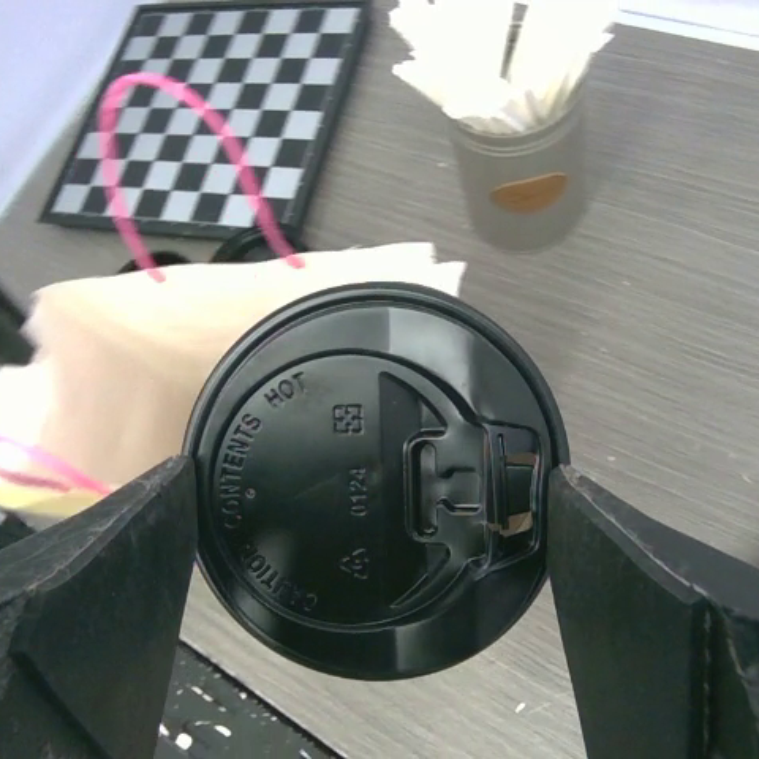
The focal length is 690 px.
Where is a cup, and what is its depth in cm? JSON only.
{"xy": [521, 169], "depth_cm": 50.3}
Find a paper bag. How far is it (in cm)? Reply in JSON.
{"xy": [135, 336], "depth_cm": 40.8}
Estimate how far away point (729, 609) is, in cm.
6.8
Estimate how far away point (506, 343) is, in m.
0.14
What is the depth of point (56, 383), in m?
0.37
